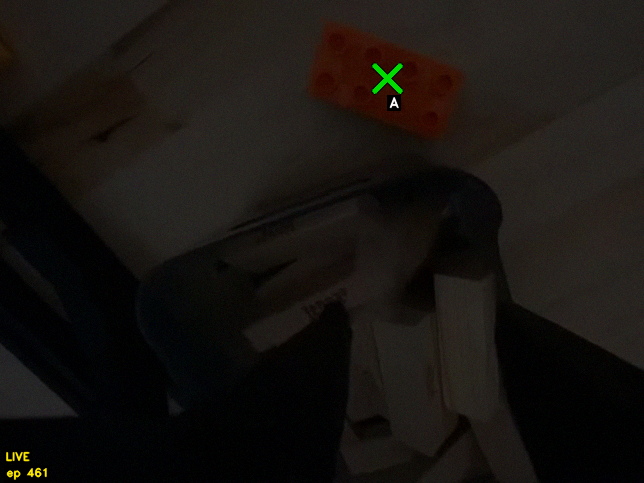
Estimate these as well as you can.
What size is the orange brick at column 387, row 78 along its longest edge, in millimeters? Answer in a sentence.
The length of the orange brick at column 387, row 78 is about 65 mm.
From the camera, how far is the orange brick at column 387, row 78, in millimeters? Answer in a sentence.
By my estimate, the orange brick at column 387, row 78 is 189 mm from the camera.
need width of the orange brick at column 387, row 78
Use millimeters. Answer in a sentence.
A grasp on the orange brick at column 387, row 78 requires a jaw opening of about 31 mm.
